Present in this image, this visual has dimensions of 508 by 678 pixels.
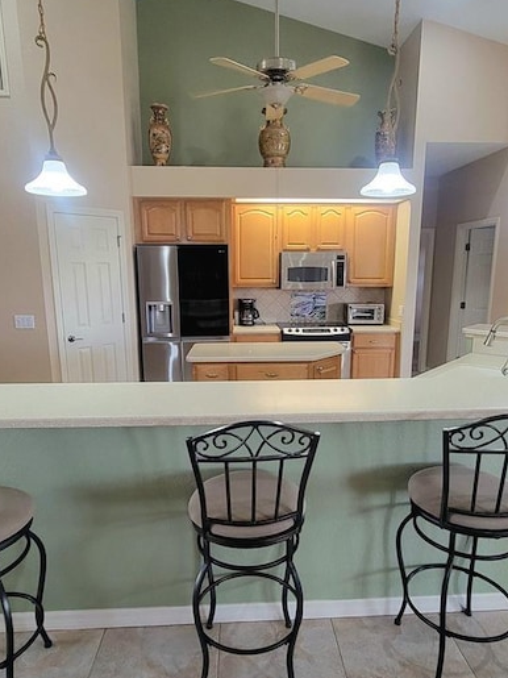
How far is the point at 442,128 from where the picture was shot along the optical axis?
4379 mm

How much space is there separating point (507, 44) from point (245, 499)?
486cm

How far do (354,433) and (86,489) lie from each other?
110 cm

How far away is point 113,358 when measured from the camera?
4344mm

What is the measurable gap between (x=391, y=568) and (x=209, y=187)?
143 inches

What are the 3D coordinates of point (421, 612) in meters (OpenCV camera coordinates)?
(0.74, 1.21, 1.97)

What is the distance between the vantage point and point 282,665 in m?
1.73

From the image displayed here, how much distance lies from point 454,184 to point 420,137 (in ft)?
5.07

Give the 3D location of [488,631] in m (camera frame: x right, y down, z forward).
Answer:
(0.99, 1.23, 1.88)

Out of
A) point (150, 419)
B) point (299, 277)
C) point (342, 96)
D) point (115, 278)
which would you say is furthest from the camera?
point (299, 277)

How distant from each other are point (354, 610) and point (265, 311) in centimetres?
371

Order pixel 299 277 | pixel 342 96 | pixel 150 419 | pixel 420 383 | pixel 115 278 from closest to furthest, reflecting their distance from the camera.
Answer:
1. pixel 150 419
2. pixel 420 383
3. pixel 342 96
4. pixel 115 278
5. pixel 299 277

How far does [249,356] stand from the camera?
368 cm

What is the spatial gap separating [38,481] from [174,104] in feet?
14.1

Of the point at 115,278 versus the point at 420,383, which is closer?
the point at 420,383

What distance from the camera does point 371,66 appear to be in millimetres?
4943

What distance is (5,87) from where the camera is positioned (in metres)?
3.72

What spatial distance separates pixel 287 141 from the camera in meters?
4.62

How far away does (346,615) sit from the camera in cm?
197

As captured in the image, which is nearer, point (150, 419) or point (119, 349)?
point (150, 419)

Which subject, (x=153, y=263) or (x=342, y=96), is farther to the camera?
(x=153, y=263)

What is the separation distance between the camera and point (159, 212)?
4.52 metres

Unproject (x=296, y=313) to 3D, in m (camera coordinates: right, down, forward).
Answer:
(0.50, -0.27, 5.34)
